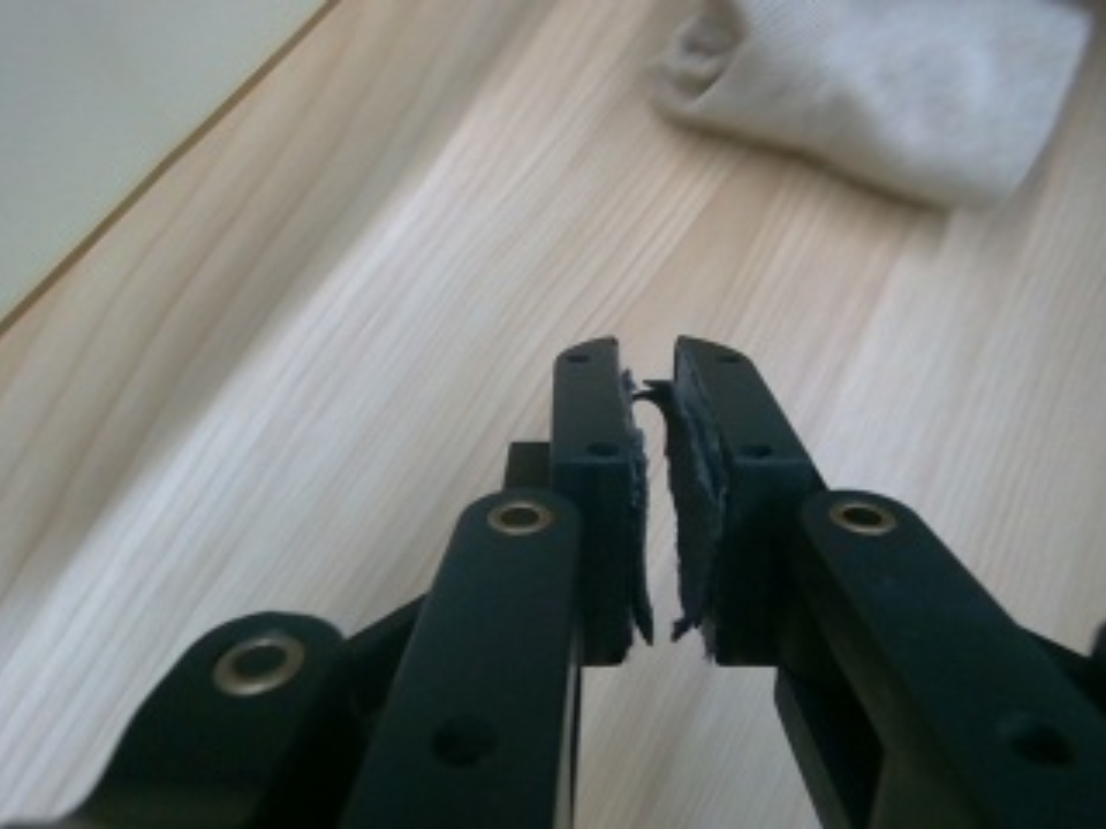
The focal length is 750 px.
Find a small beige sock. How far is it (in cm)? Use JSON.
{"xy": [907, 91], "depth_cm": 16.4}
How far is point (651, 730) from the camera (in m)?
0.142
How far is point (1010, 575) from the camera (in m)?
0.160
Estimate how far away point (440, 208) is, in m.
0.171
